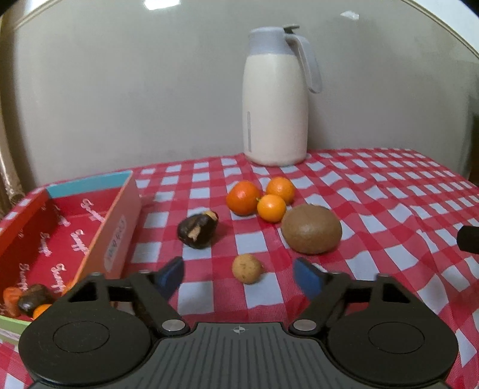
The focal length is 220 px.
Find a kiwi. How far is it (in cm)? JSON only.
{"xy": [311, 230], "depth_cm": 19.4}
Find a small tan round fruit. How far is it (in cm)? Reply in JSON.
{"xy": [247, 268], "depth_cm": 17.2}
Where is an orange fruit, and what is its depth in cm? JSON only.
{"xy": [271, 207], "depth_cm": 24.9}
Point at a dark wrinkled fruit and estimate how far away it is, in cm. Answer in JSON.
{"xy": [195, 231], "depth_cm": 21.3}
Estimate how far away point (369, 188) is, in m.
0.321
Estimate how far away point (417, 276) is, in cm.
16.2
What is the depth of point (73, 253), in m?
0.213
